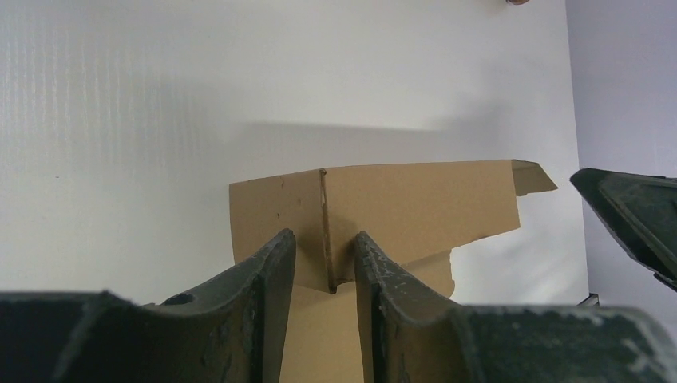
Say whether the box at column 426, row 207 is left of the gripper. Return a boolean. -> false
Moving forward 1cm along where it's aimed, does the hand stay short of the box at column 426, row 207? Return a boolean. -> true
